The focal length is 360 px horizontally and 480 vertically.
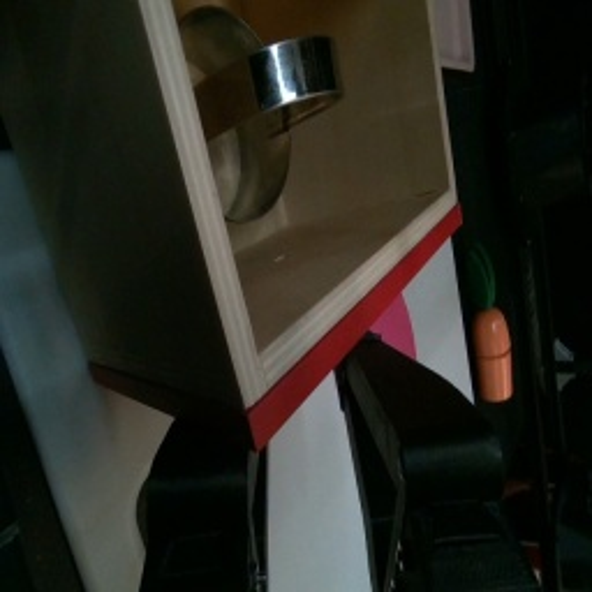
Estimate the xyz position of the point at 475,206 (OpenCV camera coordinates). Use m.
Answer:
(0.175, -0.066, 0.350)

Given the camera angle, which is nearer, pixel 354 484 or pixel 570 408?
pixel 354 484

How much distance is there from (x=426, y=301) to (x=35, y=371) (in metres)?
0.237

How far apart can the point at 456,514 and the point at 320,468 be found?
0.376 ft

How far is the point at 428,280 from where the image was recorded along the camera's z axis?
26.8 cm

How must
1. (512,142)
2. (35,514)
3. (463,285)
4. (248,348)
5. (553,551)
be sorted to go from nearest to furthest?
(248,348) < (35,514) < (463,285) < (512,142) < (553,551)

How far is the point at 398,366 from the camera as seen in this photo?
4.32 inches

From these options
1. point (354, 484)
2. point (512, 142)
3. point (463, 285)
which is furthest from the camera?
point (512, 142)

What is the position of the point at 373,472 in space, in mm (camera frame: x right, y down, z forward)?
(24, 41, 113)

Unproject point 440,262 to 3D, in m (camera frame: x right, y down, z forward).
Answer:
(0.114, -0.020, 0.284)

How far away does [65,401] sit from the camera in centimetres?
10.3

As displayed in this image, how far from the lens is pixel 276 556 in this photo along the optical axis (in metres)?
0.158

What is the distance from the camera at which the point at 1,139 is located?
0.093 metres

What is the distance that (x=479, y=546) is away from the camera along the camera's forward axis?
0.227 feet

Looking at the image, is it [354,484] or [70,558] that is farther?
[354,484]

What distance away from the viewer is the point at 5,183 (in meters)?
0.094

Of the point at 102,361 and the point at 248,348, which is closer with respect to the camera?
the point at 248,348

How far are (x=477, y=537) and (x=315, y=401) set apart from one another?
111mm

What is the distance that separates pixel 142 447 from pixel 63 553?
2.9 cm

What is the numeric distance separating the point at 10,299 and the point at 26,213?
18 mm

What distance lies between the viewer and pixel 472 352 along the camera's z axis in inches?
13.09

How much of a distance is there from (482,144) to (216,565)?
15.70 inches

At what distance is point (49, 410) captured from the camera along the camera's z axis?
3.93 inches
